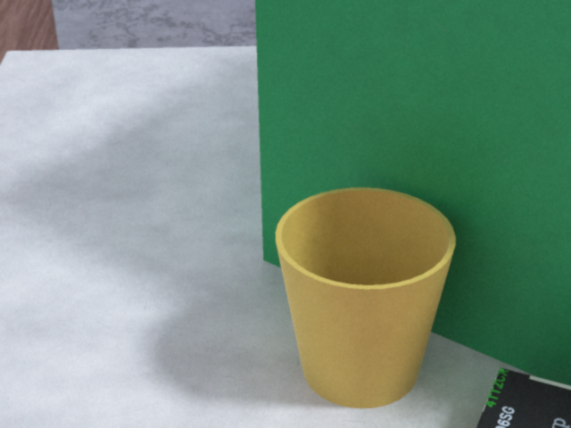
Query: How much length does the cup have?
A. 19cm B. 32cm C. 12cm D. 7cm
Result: C
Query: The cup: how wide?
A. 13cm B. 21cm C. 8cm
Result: C
